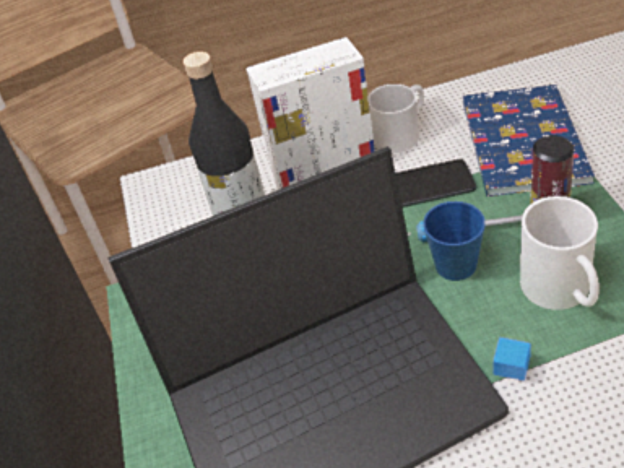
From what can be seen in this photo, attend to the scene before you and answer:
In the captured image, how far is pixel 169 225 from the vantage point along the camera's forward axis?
1.20 meters

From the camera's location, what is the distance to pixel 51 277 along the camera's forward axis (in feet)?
4.03

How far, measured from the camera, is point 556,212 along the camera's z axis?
0.98 m

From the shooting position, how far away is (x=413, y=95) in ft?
3.98

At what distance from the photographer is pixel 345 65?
1060 millimetres

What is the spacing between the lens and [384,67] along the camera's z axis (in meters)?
2.85

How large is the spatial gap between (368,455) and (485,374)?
16.3cm

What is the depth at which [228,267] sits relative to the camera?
36.20 inches

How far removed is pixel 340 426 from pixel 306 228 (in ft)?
0.73

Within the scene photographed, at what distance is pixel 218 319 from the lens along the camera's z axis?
94.9 centimetres

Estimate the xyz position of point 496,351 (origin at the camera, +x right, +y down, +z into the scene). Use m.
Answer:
(0.213, 0.136, 0.922)

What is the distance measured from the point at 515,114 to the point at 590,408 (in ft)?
1.70

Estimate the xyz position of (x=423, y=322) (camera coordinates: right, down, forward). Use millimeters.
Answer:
(137, 109, 988)
